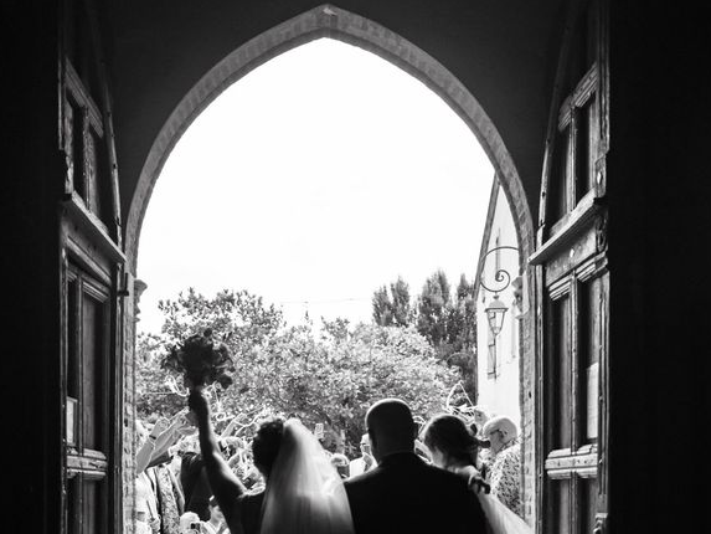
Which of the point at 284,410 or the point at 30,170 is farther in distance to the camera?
the point at 284,410

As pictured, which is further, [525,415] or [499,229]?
[499,229]

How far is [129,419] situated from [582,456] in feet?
9.26

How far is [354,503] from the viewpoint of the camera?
4.42m

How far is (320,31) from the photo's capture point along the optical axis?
25.5 feet

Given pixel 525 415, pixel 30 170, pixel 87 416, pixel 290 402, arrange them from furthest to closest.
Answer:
pixel 290 402
pixel 525 415
pixel 87 416
pixel 30 170

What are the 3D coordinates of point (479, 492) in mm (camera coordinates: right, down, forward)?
(459, 834, 4740)

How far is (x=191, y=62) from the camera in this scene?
7338 mm

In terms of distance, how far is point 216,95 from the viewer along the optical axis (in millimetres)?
7615

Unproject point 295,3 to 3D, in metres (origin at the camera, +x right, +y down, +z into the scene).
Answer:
(-0.35, -1.55, 7.48)

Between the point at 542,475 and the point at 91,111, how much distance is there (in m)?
2.94

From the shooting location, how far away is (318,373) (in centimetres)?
4002

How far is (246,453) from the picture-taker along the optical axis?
707 inches

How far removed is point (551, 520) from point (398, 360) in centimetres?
3435

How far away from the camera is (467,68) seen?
7.43m

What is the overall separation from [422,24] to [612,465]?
3.60m

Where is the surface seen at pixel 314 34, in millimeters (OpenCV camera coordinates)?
(-250, -1422, 7786)

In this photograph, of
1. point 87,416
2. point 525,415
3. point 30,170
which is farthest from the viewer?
point 525,415

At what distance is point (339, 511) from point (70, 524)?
5.34 ft

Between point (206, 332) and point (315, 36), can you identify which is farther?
point (315, 36)

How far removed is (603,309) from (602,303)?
0.06 m

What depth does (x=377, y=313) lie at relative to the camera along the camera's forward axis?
222ft

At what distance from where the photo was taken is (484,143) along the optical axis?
764 centimetres
